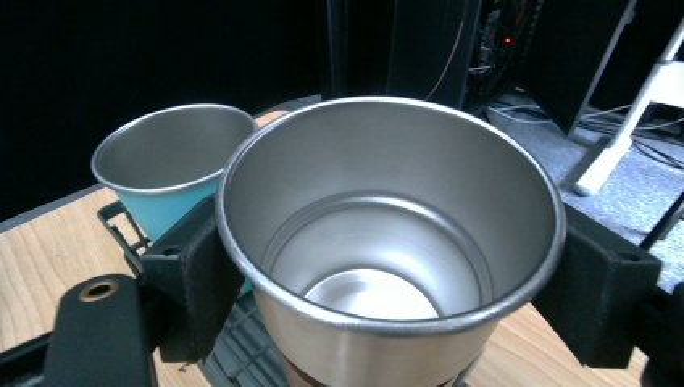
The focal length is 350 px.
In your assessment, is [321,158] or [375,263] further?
[375,263]

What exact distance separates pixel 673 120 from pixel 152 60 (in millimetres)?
2026

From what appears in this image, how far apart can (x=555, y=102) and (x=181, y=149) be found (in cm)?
164.4

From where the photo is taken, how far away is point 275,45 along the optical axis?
1.297m

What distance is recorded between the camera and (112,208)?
234 millimetres

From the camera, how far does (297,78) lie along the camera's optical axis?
1.438 meters

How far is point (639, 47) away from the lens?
1422mm

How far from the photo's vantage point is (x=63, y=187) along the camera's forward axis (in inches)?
40.10

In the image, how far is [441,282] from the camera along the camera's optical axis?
125 mm

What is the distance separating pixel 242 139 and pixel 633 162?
5.717ft

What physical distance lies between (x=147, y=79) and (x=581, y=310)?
1222 mm

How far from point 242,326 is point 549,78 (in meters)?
1.713

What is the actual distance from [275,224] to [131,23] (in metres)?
1.125

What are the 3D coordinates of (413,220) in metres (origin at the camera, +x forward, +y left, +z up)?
(0.127, -0.026, -0.010)

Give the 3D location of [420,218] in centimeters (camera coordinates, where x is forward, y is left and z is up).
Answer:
(12.5, -2.8, -0.9)

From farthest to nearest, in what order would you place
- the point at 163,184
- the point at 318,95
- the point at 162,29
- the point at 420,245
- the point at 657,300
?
the point at 318,95
the point at 162,29
the point at 163,184
the point at 420,245
the point at 657,300

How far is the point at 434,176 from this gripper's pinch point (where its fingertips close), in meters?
0.025

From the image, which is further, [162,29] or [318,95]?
[318,95]

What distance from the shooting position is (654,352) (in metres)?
0.062

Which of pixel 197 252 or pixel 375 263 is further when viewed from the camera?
pixel 375 263

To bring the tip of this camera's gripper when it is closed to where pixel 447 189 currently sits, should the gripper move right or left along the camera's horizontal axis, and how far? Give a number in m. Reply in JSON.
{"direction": "right", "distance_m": 0.025}

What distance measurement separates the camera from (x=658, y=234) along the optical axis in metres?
0.779

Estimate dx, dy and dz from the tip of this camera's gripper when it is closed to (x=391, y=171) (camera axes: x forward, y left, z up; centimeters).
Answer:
(0.8, -0.8, 1.4)

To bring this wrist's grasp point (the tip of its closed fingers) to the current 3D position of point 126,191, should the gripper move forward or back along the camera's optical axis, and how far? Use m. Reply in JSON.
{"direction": "forward", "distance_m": 0.045}

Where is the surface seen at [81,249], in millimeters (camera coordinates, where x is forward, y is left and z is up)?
(342, 255, -55)

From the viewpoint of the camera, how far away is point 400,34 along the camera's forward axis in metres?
1.168

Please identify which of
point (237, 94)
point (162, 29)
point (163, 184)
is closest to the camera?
point (163, 184)
